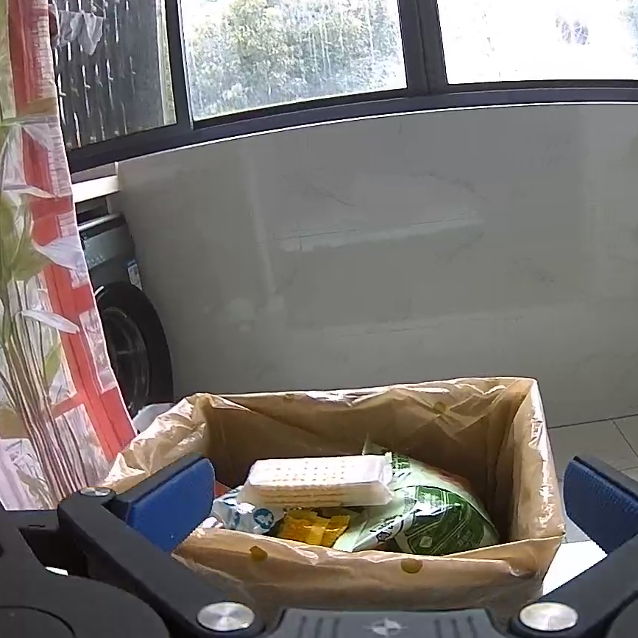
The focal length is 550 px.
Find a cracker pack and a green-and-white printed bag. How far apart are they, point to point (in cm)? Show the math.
Cracker pack: pixel (321, 481), depth ≈ 36.6 cm
Green-and-white printed bag: pixel (435, 520), depth ≈ 35.1 cm
Difference across the image ≈ 8.0 cm
Depth difference = 36.6 - 35.1 = 1.5 cm
Straight-line distance = √(difference across the image² + depth difference²) = √(8.0² + 1.5²) = 8.1 cm
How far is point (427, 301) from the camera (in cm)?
155.3
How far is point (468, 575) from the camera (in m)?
0.254
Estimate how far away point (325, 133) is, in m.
1.395
